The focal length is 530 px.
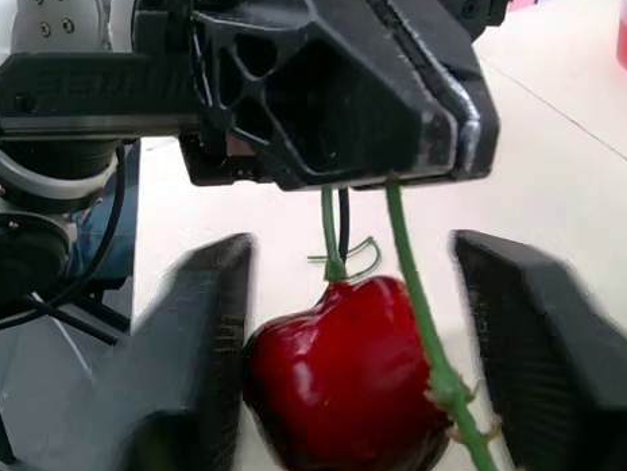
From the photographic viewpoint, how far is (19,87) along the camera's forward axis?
10.6cm

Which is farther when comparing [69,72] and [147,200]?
[147,200]

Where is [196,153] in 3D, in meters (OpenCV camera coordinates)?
(-0.026, -0.018, 0.115)

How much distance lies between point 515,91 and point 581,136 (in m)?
0.10

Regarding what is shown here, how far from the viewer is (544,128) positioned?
461 mm

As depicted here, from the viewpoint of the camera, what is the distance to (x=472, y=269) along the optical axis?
0.273ft

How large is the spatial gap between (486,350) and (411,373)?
0.01 metres

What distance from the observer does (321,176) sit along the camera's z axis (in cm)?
7.4

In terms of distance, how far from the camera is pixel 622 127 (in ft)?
1.44

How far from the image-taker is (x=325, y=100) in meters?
0.07

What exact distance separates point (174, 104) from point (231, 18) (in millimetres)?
31

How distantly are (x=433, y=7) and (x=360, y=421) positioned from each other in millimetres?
62

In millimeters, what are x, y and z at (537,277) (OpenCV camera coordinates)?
(30, 6, 70)

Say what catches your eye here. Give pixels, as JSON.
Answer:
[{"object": "green stem", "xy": [421, 315]}]

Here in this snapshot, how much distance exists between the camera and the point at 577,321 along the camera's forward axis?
65 millimetres

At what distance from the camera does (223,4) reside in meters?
0.10

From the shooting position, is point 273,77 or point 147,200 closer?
point 273,77

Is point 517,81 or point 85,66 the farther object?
point 517,81
